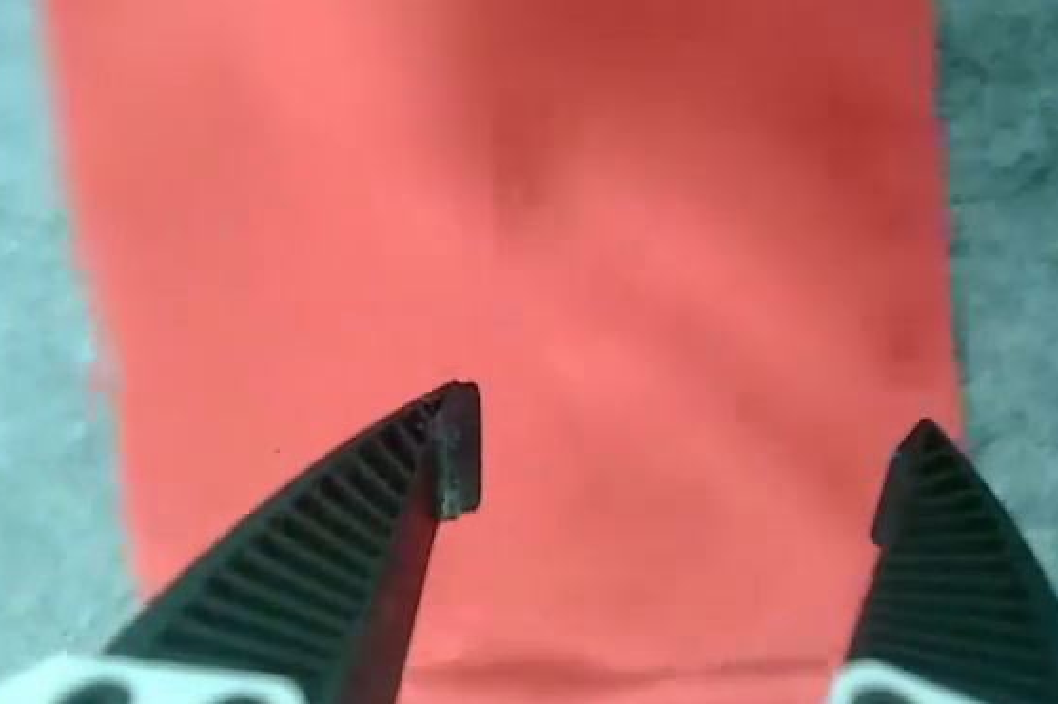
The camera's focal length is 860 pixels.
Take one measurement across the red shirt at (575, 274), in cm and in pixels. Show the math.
True size ≈ 17.5 cm
Endpoints: (95, 300), (946, 254)
Size in the image = √((946 - 95)² + (300 - 254)²) = 852 px
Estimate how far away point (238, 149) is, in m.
0.174
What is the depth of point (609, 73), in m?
0.150
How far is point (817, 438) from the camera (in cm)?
15.8
